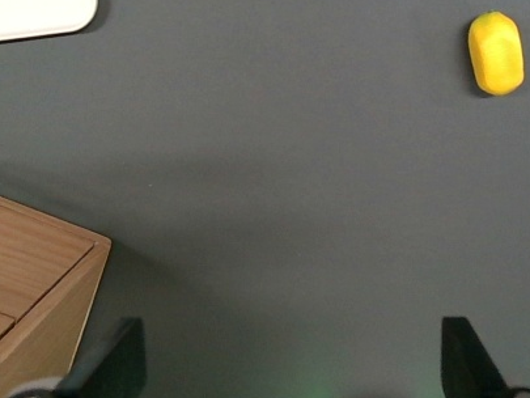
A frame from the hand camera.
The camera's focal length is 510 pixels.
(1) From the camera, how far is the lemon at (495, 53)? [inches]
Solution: Close to 18.7 in.
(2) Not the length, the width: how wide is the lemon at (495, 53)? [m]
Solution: Best guess: 0.050 m.
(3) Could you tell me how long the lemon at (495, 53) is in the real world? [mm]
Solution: Probably 79 mm.
